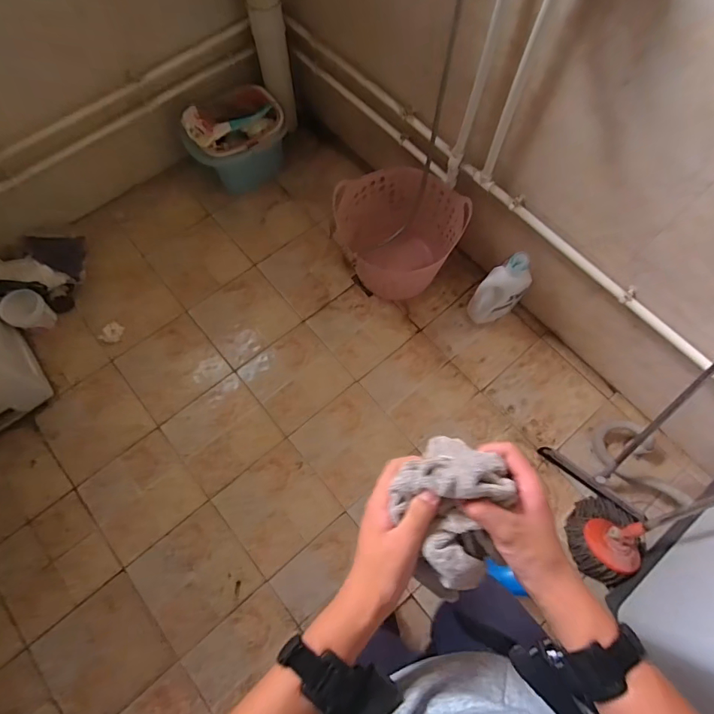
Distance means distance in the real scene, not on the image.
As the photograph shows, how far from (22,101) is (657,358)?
2013 mm

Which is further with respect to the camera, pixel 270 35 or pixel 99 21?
pixel 270 35

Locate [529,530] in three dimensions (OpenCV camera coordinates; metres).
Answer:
(0.149, 0.150, 0.377)

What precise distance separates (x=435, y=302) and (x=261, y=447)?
787 mm

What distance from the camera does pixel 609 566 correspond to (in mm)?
1204

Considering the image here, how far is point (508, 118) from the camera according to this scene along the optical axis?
1084 mm

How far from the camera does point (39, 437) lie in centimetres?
139.3

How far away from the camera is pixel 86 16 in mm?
1269

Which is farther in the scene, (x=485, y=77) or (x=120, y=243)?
(x=120, y=243)

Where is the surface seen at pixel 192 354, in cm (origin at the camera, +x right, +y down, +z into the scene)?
(-56.9, -0.9, 151.1)

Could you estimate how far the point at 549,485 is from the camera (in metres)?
1.357

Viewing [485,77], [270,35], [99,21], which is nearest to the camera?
[485,77]

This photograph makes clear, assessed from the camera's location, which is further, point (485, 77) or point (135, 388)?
point (135, 388)

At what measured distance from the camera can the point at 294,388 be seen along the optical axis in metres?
1.475

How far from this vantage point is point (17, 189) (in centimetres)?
142.6

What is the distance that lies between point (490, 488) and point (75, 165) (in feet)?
5.753

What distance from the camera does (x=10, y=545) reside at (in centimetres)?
126.8

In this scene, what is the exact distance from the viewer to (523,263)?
50.54 inches

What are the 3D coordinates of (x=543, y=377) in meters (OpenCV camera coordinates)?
(0.643, 0.071, 1.508)

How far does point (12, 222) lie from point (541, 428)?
1.891m

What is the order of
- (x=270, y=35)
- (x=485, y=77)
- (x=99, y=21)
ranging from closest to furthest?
(x=485, y=77) < (x=99, y=21) < (x=270, y=35)

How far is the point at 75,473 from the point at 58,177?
99.5 centimetres

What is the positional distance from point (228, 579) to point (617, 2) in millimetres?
1603
